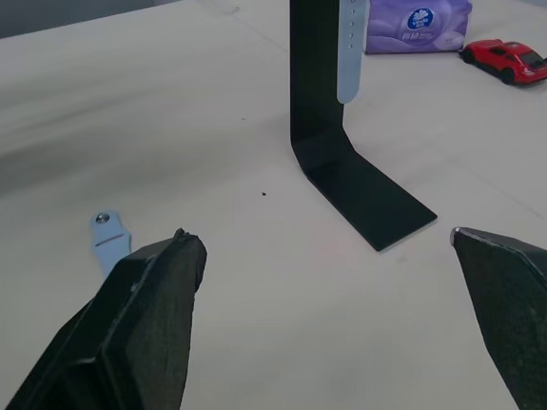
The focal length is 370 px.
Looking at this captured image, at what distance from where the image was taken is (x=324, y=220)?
0.269m

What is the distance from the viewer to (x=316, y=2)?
0.230 meters

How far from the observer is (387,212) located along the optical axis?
266 millimetres

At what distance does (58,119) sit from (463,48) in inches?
19.05

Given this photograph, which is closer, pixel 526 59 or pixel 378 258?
pixel 378 258

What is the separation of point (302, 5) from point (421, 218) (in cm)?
16.4

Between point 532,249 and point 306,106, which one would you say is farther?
point 306,106

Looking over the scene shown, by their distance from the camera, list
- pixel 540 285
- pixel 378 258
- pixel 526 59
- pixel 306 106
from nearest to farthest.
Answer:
1. pixel 540 285
2. pixel 378 258
3. pixel 306 106
4. pixel 526 59

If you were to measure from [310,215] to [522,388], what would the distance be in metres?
0.205

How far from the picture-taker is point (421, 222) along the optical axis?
0.258 meters

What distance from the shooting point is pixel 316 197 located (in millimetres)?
286

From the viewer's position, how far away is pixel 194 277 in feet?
0.321

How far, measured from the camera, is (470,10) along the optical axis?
0.420 m

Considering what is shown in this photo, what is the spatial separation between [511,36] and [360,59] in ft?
1.125

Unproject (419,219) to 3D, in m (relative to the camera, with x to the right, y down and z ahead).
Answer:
(0.103, 0.010, 0.260)

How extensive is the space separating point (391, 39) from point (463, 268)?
42.2 cm

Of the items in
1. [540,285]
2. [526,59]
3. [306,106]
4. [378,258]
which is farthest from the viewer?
[526,59]

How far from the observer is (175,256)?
0.082 metres

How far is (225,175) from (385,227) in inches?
5.30

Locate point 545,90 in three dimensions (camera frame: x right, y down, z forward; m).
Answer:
(0.287, -0.121, 0.377)

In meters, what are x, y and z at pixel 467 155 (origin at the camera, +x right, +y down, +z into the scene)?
(0.165, -0.042, 0.309)

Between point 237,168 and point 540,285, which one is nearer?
point 540,285

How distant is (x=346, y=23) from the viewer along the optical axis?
0.813ft
